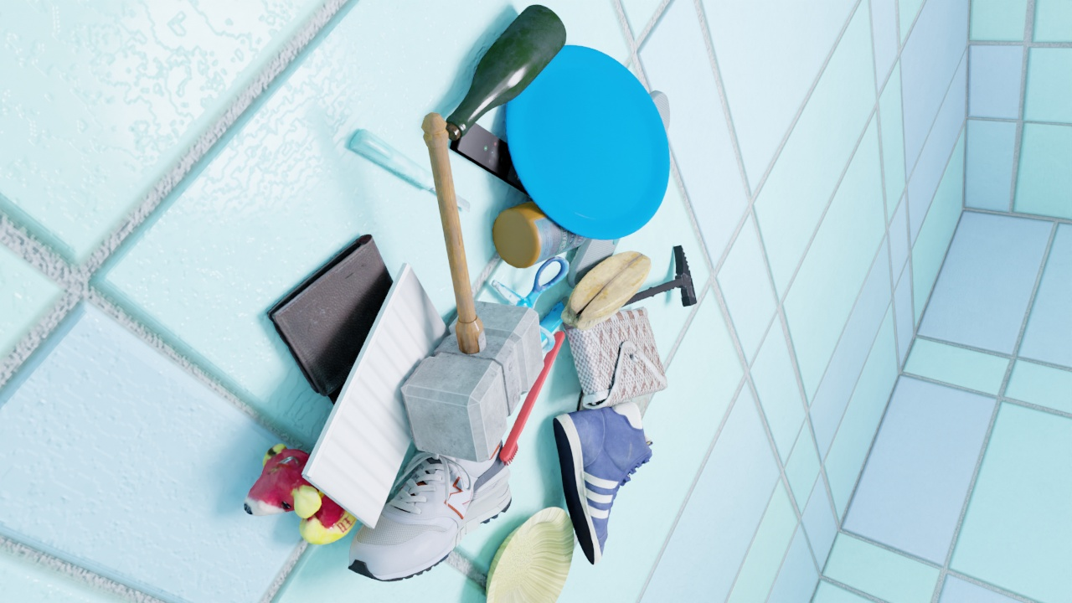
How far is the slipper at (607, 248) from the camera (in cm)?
98.8
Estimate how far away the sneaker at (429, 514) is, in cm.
80.8
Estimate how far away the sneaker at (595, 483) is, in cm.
105.5
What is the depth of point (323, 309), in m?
0.677
